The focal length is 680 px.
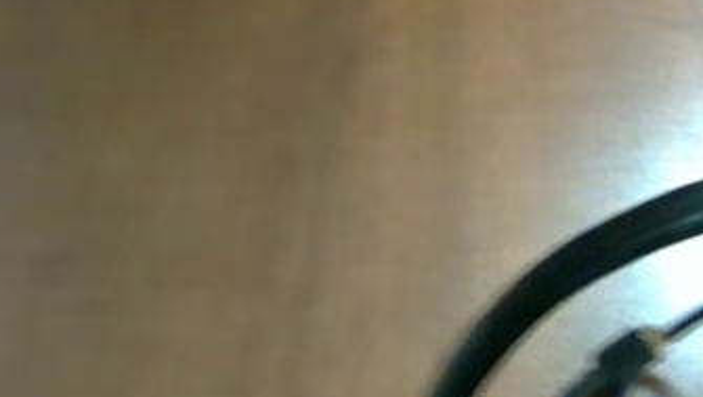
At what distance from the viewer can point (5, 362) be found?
1.085 feet

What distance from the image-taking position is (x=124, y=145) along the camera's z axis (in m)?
0.406

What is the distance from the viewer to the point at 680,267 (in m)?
0.303

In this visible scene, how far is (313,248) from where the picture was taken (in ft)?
1.118

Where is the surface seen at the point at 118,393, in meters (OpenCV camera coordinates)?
(-0.108, 0.091, 0.311)

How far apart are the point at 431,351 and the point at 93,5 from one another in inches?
14.36

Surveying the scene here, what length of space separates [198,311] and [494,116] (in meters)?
0.186

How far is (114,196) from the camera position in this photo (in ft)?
1.261

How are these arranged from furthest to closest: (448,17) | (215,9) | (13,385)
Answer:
(215,9), (448,17), (13,385)

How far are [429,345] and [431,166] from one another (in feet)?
0.330

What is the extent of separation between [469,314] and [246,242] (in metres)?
0.119

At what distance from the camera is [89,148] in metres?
0.410

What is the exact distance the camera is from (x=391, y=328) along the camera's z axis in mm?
308

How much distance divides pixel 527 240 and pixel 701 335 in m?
0.083

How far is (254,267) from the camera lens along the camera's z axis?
1.114 ft

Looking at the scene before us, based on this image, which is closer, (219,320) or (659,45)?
(219,320)

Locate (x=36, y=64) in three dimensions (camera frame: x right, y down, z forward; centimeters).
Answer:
(-21.8, -9.3, 46.8)

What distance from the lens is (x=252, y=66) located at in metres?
0.429

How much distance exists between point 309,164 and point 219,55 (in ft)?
0.385

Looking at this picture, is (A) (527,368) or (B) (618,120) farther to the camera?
(B) (618,120)

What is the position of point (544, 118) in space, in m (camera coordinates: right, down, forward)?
(0.103, -0.042, 0.366)

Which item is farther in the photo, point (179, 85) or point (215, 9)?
point (215, 9)

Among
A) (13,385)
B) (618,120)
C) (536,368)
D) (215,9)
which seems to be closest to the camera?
(536,368)
